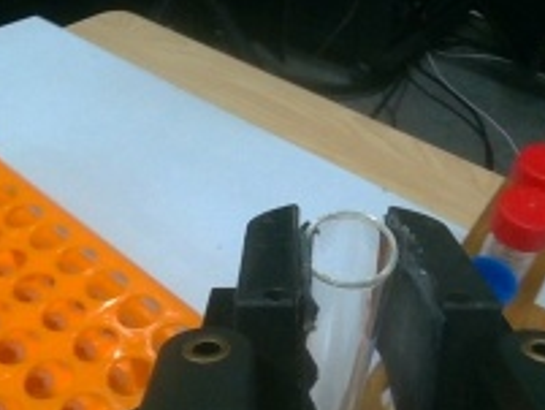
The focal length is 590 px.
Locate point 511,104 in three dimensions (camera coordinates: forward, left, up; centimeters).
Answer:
(170.9, -69.5, 29.1)

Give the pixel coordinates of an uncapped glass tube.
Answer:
[334,348]

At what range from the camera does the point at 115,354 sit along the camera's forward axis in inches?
9.21

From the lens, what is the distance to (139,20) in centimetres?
62.4

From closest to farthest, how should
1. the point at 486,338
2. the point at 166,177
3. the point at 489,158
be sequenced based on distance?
1. the point at 486,338
2. the point at 166,177
3. the point at 489,158

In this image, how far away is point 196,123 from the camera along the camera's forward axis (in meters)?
0.45

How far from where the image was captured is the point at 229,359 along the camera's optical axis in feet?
0.22

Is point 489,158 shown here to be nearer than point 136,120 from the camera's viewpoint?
No

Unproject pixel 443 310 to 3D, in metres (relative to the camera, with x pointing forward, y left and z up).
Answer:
(0.073, -0.022, -0.013)

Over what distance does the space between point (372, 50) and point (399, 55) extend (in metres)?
0.15

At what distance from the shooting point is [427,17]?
1.81 metres

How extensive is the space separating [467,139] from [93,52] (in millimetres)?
1245

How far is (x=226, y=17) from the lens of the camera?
1566 mm

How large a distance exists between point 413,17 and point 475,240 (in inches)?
65.84

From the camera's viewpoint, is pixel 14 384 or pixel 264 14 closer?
pixel 14 384

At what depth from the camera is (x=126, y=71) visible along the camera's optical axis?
0.50 metres

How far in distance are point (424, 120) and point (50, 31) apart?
125.0 centimetres

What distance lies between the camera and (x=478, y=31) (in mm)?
1989
